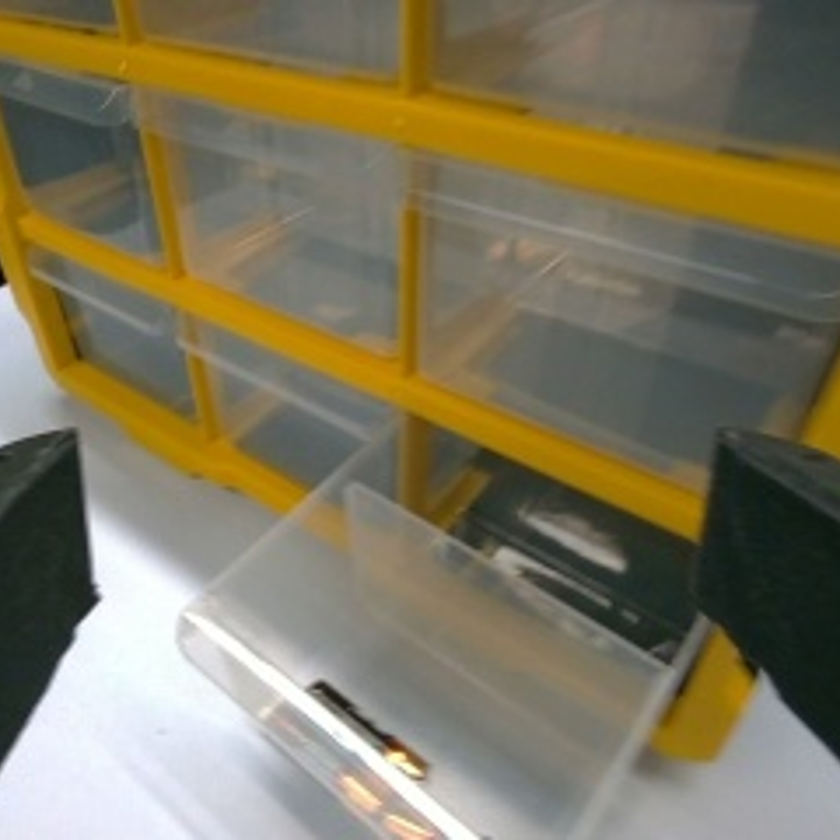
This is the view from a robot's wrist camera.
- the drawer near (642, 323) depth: 7.8 inches
